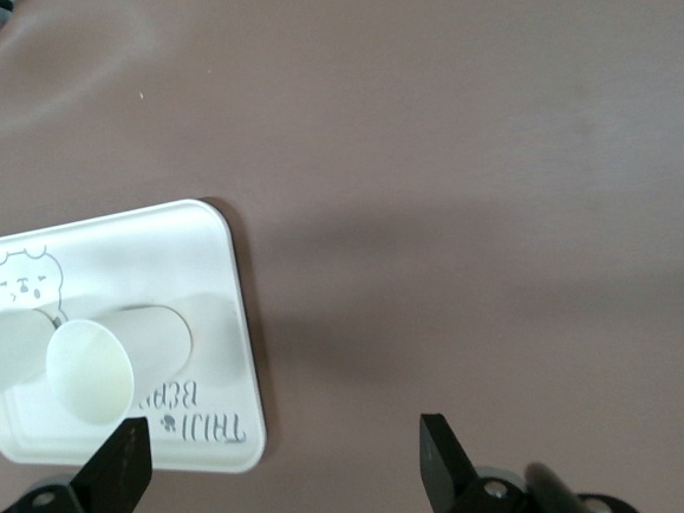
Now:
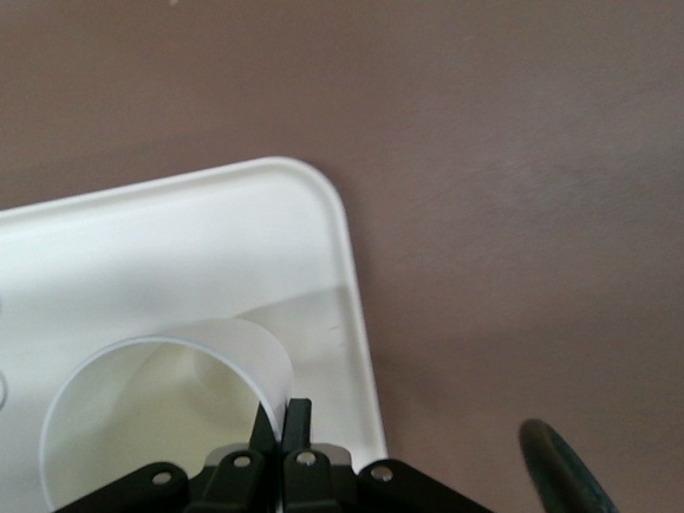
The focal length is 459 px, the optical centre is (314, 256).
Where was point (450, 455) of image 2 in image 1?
[299, 388]
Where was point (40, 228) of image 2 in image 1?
[79, 234]
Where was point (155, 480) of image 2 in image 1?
on the gripper
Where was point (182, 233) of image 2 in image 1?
[149, 241]
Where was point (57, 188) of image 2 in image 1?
[87, 210]
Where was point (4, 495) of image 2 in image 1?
hidden
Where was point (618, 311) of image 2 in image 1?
[403, 306]
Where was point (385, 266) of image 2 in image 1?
[260, 267]
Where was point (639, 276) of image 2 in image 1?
[418, 283]
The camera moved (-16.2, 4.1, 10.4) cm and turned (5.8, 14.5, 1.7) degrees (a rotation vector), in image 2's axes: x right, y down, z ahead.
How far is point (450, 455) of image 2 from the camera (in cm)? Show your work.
Same point in image 1: (299, 388)
Lens distortion: small
Corrected for the turn = (299, 388) rotated by (-5.8, -14.5, -1.7) degrees = (181, 449)
Parallax in x = 181 - 450 = -269 px
Pixels from centre = 181 - 314 = -133 px
Depth = (focal length × move right - pixels from centre × move ahead) / parallax = (459 × (-16.2) - (-133) × 10.4) / (-269) = (-7435.8 - (-1383.2)) / (-269) = -6052.6 / (-269) = 22.5 cm
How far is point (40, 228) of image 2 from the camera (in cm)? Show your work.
Same point in image 1: (79, 234)
Lens distortion: small
Corrected for the turn = (79, 234) rotated by (-5.8, -14.5, -1.7) degrees = (-94, 291)
Parallax in x = -94 - 40 = -134 px
Pixels from centre = -94 - 314 = -408 px
Depth = (focal length × move right - pixels from centre × move ahead) / parallax = (459 × (-16.2) - (-408) × 10.4) / (-134) = (-7435.8 - (-4243.2)) / (-134) = -3192.6 / (-134) = 23.8 cm
